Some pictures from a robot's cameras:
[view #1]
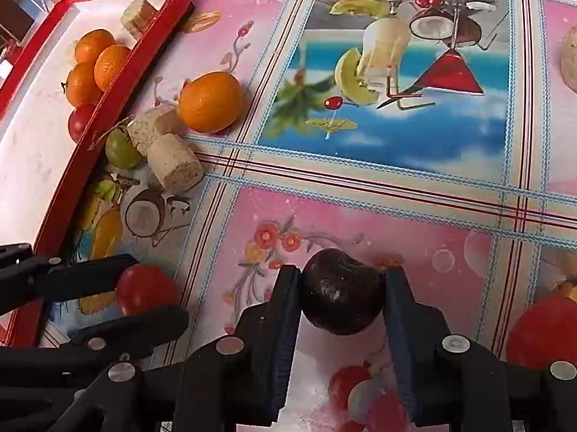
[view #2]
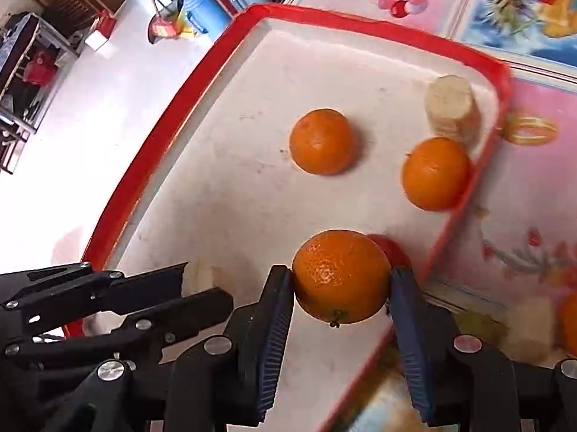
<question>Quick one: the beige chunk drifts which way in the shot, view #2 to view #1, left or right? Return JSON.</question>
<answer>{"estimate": "left"}</answer>
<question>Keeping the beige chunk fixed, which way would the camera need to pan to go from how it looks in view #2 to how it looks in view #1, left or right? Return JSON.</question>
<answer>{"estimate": "right"}</answer>
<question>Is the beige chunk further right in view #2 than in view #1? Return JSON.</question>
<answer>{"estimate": "yes"}</answer>
